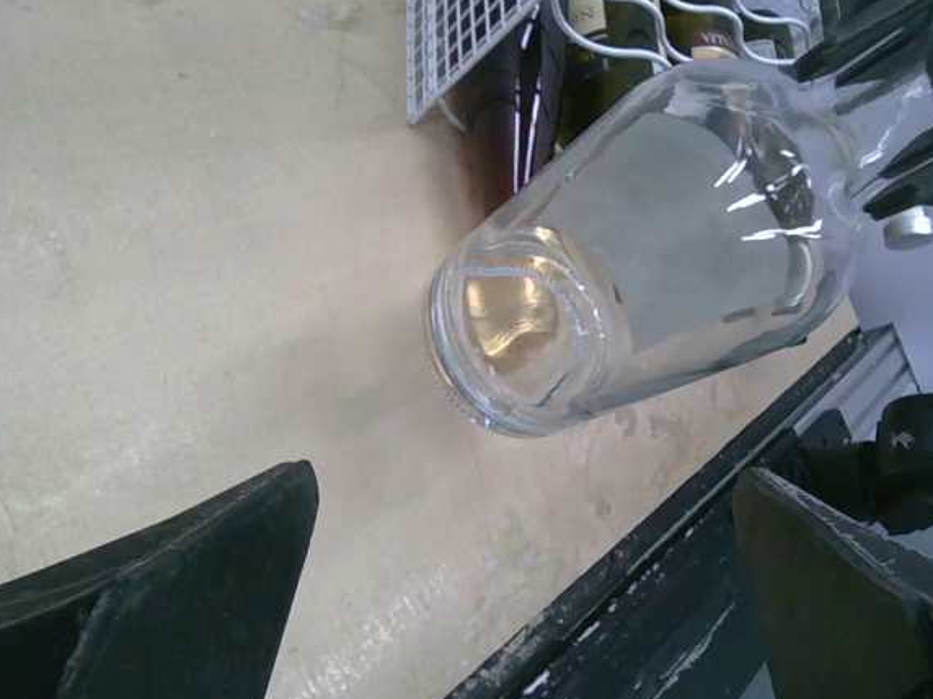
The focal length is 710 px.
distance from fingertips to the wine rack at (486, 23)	28.6 centimeters
